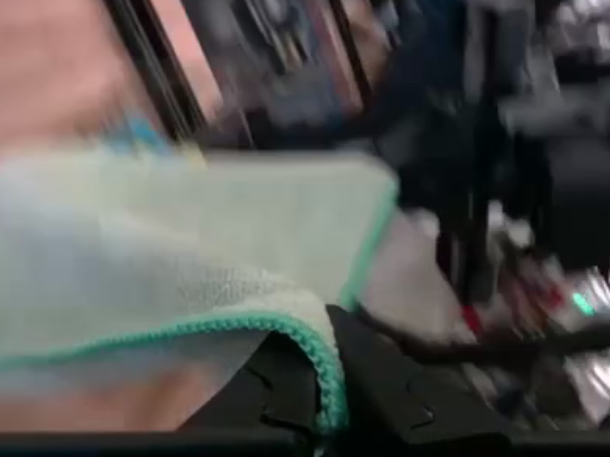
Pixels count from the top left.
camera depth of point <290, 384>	6.9 cm
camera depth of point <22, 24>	48.2 cm
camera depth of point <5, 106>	44.5 cm
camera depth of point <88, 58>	55.7 cm
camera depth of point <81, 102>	53.4 cm
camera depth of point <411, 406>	6.4 cm
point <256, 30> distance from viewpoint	245.3 cm
